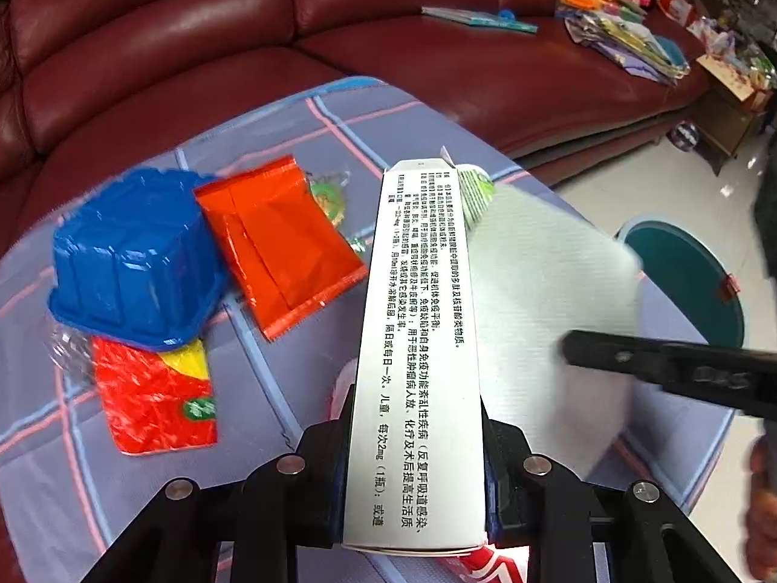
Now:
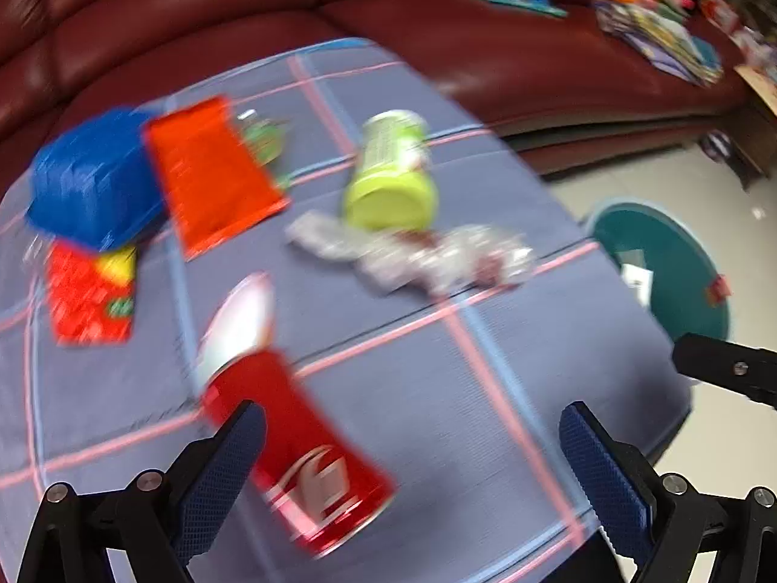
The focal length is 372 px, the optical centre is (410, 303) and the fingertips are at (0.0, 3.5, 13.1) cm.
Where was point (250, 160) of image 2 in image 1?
[329, 225]
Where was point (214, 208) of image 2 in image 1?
[292, 281]
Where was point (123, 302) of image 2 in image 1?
[204, 401]
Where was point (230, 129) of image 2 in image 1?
[307, 192]
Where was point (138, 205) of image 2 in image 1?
[197, 285]
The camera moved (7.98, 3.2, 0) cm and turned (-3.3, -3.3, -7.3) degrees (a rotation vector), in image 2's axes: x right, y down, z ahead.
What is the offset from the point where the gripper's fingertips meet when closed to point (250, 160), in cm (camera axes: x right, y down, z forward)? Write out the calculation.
In image 1: (329, 225)
Lens distortion: too large to triangulate
Depth by eye ≈ 22.7 cm
Right of the camera ≈ -11.1 cm
Down from the camera ≈ -9.9 cm
From the fingertips = (right, down, depth) − fingertips = (-11.1, -9.9, 22.7) − (0.0, 3.5, 13.1) = (-11.1, -13.4, 9.6) cm
Would closing now pinch that exact spot? no
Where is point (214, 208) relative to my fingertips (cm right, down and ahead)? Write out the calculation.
In image 1: (292, 281)
Lens distortion: too large to triangulate
Depth by eye ≈ 23.1 cm
Right of the camera ≈ -13.8 cm
Down from the camera ≈ -6.7 cm
From the fingertips = (right, down, depth) − fingertips = (-13.8, -6.7, 23.1) − (0.0, 3.5, 13.1) = (-13.8, -10.2, 10.0) cm
Would closing now pinch that exact spot? no
